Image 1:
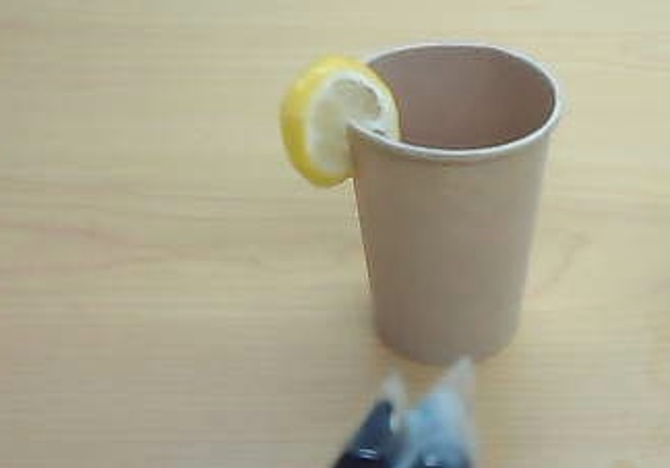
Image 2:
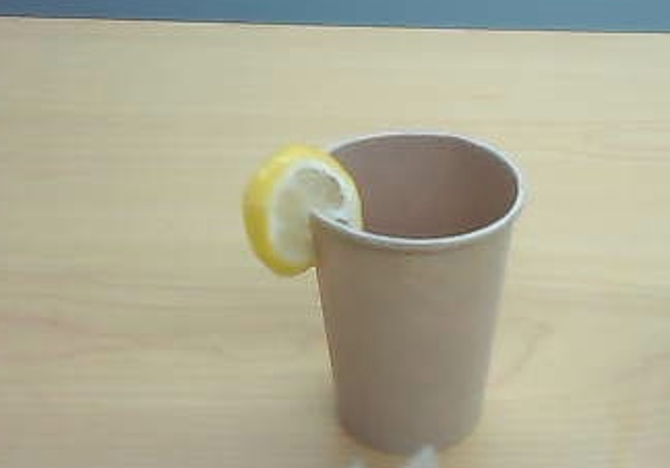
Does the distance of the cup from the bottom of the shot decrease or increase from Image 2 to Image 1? increase
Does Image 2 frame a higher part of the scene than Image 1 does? yes
